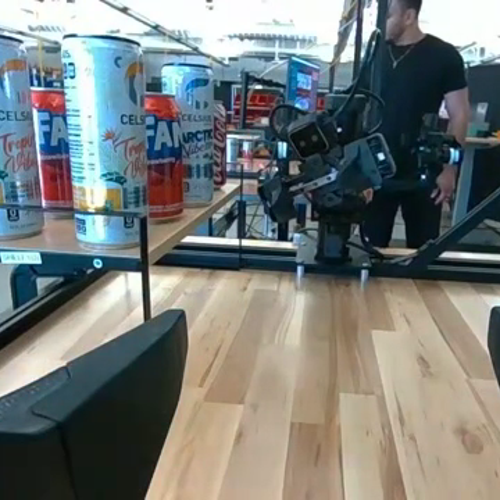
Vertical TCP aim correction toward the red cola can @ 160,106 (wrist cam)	up
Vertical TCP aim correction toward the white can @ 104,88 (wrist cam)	up
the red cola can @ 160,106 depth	41.9 cm
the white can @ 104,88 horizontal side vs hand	left
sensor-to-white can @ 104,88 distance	32.4 cm
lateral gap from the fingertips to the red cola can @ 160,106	left by 13.9 cm
